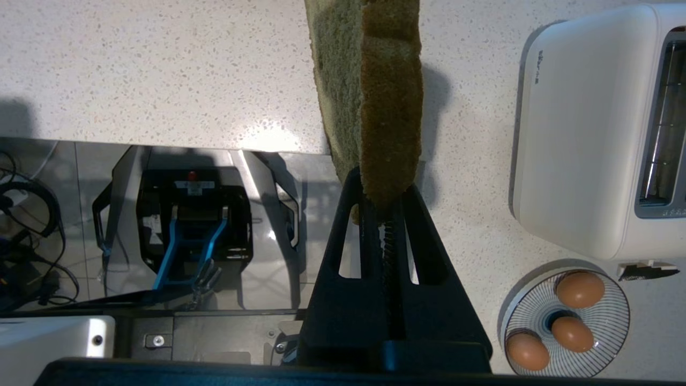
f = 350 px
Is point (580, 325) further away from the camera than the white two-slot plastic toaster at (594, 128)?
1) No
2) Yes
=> 2
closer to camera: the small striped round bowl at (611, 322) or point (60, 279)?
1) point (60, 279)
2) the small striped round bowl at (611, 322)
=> 2
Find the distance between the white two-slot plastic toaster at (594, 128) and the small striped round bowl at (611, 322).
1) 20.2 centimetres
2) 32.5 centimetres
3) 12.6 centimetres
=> 2
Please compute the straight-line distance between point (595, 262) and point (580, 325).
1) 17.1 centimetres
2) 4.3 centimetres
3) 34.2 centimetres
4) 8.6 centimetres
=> 4
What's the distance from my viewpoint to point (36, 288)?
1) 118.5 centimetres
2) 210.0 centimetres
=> 1
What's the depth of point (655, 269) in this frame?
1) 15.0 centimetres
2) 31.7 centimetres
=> 2
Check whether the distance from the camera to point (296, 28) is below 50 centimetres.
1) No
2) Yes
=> 2
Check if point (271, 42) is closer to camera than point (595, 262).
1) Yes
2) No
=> 1
